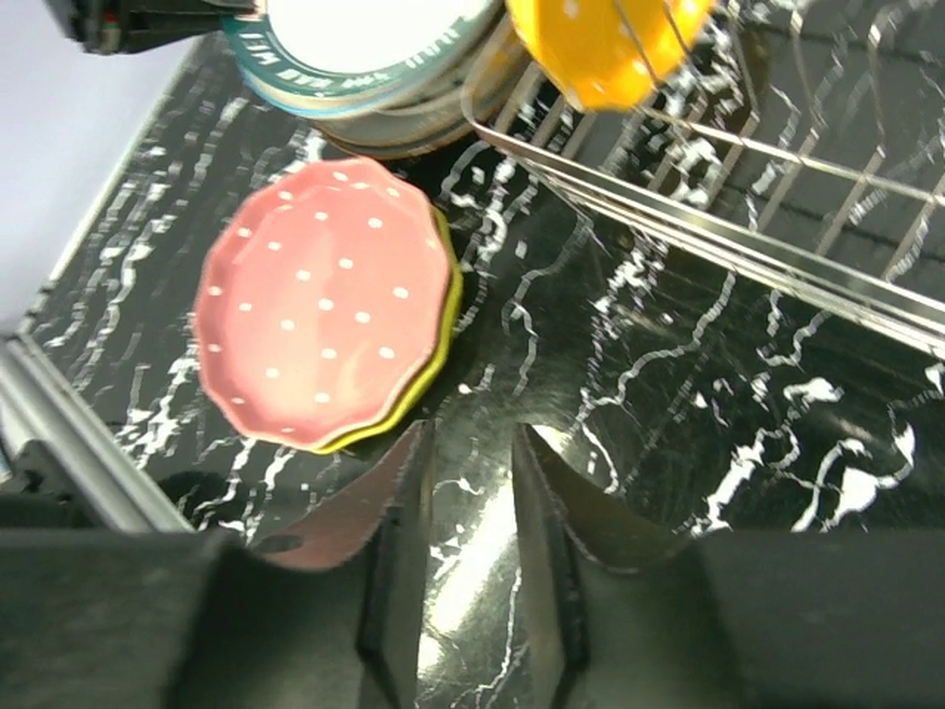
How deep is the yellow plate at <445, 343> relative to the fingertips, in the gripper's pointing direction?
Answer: Roughly 14.9cm ahead of the tips.
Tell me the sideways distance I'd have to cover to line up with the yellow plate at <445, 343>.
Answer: 1.7cm left, approximately.
